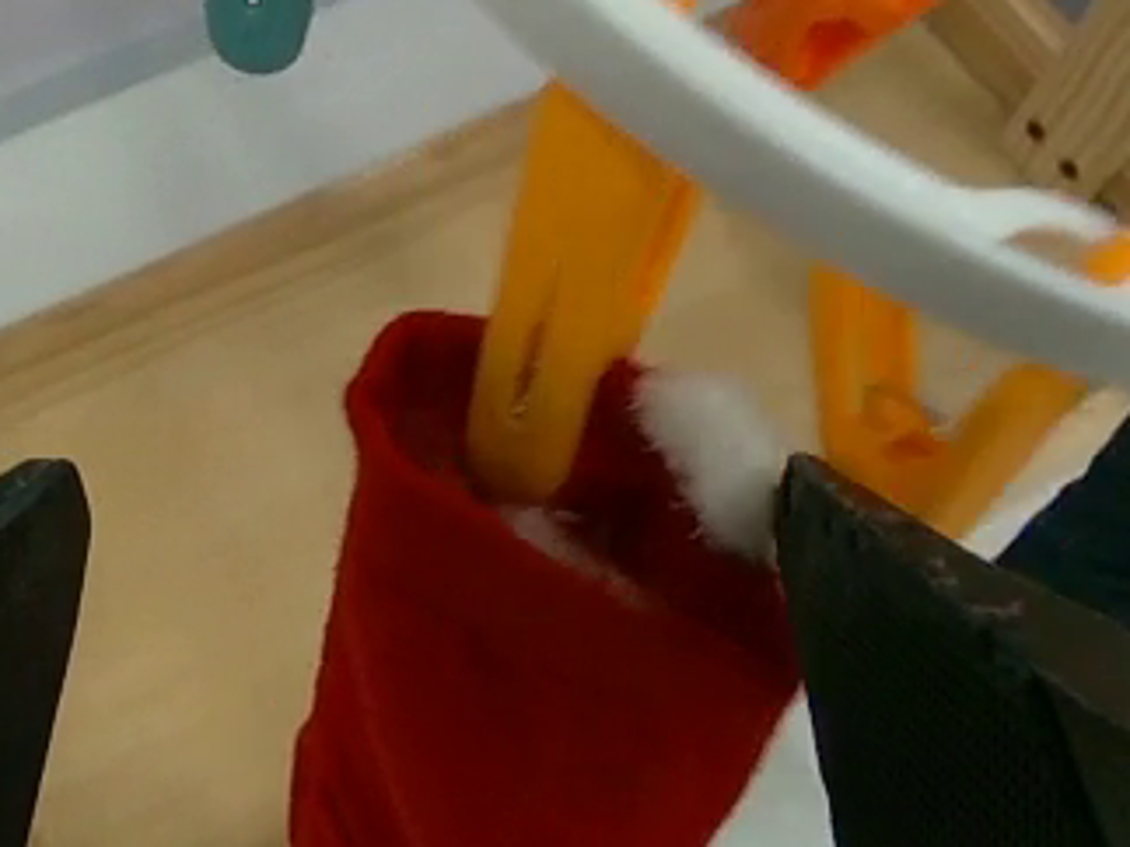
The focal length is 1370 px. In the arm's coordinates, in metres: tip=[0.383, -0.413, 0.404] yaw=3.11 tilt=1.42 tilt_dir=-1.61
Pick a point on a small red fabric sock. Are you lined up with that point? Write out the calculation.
Small red fabric sock: at (512, 771)
Going straight down, the gripper lands at: (414, 503)
Gap right in the picture ≈ 0.013 m
Gap up in the picture ≈ -0.021 m
Picture right, in the arm's axes = (cos(yaw), sin(yaw)) = (cos(3.11), sin(3.11)) = (-1.000, 0.032)
Picture up, in the arm's axes = (-sin(yaw), cos(yaw)) = (-0.032, -1.000)
Move = gap right × picture right + gap up × picture up = 0.013 × (-1.000, 0.032) + (-0.021) × (-0.032, -1.000) = (-0.012, 0.021) m
Target = tip + move = (0.383, -0.413) + (-0.012, 0.021) = (0.371, -0.392) m
Distance to move = √((-0.012)² + 0.021²) = 0.024 m
Lined up (within 0.02 m)? 0.024 ≥ 0.02, so no
